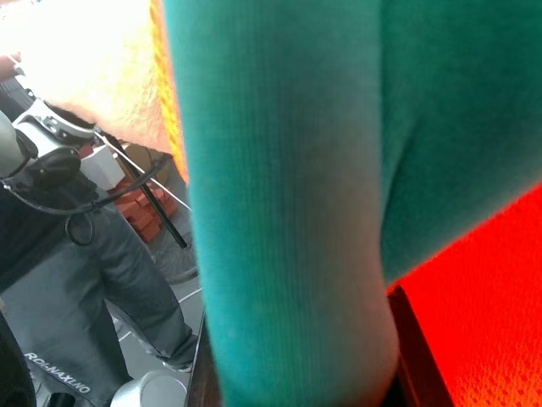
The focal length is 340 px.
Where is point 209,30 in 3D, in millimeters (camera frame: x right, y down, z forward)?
(-8, -24, 46)

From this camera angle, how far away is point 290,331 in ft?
0.174

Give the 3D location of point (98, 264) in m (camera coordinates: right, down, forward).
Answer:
(-0.344, 0.124, 0.677)

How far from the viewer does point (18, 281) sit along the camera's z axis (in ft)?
1.801

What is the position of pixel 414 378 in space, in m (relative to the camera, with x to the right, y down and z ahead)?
(0.026, 0.030, 0.057)

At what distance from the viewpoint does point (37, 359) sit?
1.981 ft

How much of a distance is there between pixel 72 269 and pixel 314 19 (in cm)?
69.1

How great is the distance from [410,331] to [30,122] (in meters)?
0.339

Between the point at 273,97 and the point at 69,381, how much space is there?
2.626ft

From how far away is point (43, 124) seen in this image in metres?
0.290

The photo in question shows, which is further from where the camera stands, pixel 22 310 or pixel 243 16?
pixel 22 310

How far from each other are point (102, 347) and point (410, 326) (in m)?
0.753

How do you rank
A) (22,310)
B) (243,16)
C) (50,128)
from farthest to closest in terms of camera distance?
(22,310), (50,128), (243,16)

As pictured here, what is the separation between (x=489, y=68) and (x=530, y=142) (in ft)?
0.050

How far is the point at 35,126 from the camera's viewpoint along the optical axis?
0.954 ft

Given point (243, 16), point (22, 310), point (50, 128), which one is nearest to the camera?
point (243, 16)

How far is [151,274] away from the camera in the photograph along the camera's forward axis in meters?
0.816

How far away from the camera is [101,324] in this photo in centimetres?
66.8

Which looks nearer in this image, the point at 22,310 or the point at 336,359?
the point at 336,359

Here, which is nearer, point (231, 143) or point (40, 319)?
point (231, 143)

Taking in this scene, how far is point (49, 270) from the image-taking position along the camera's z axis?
0.578 metres

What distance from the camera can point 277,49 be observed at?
1.82 inches
